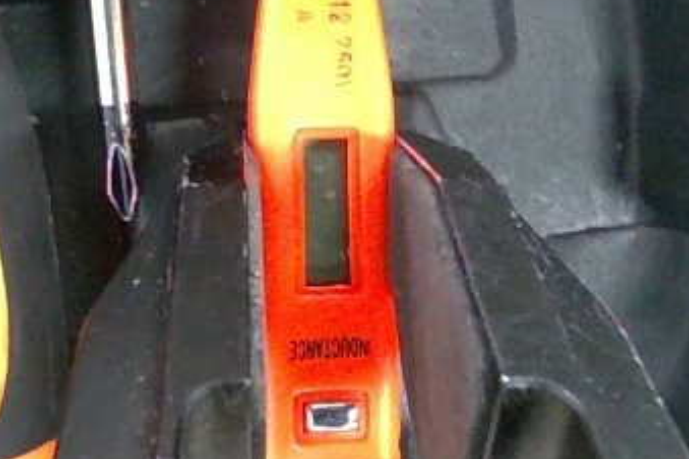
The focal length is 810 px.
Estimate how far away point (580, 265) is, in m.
0.12
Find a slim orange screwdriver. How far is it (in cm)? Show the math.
Location: (320, 82)
Edge pixels: (250, 105), (392, 102)
Span in the image = √((392 − 250)² + (105 − 102)²) = 142 px
True span ≈ 1.6 cm
Distance from the camera = focal length × true span / span in the image = 810 × 1.6 / 142 = 9.1 cm
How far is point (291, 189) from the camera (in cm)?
8.9
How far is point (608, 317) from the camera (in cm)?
6.5
